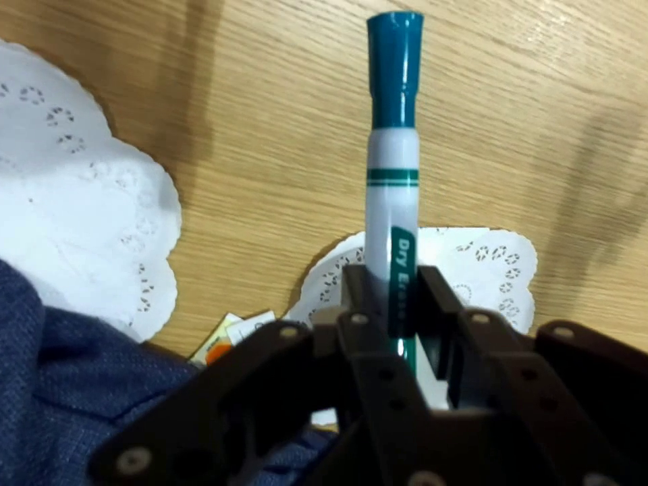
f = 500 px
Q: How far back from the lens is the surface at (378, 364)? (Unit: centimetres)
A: 10.1 centimetres.
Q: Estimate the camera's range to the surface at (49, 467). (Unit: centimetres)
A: 32.2 centimetres.
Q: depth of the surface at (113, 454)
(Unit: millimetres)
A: 81 millimetres.
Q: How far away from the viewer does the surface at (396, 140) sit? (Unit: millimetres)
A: 158 millimetres.
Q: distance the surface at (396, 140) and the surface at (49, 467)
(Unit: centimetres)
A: 32.0 centimetres.
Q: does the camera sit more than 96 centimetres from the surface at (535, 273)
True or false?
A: False.
